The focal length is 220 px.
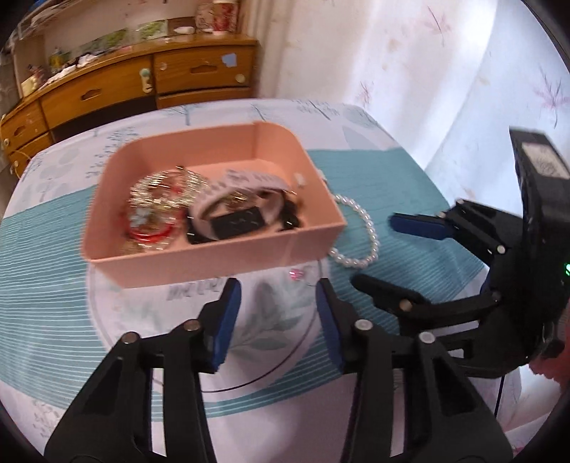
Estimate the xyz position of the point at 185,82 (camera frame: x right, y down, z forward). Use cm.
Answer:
(-31.4, -47.2, 57.4)

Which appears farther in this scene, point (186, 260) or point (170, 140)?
point (170, 140)

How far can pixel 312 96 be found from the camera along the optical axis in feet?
1.53

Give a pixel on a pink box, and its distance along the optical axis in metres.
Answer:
(249, 245), 0.126 metres

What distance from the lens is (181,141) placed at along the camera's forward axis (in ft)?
0.61

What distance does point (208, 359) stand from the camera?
6.4 centimetres

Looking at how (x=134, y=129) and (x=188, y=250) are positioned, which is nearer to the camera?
(x=188, y=250)

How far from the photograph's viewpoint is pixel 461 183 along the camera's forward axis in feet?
0.75

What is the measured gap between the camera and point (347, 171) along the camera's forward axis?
0.25m

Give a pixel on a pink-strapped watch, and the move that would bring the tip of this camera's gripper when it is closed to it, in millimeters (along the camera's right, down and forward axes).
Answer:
(239,213), offset (-32, -44, 47)

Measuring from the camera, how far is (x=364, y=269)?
17.5cm

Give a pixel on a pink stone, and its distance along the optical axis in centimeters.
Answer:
[296, 275], 16.4 centimeters

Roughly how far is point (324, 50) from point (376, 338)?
0.52 m

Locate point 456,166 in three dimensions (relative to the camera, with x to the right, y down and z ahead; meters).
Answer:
(0.254, -0.082, 0.229)

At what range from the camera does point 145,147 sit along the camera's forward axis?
17.4 centimetres

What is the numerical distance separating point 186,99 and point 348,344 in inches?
32.02

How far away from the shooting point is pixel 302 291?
157mm

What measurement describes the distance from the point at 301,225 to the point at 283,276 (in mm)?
50

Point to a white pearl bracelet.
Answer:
(360, 235)

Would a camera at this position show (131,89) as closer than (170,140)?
No

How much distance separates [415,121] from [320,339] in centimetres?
34.8

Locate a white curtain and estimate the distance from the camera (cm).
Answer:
(428, 71), 21.2 cm
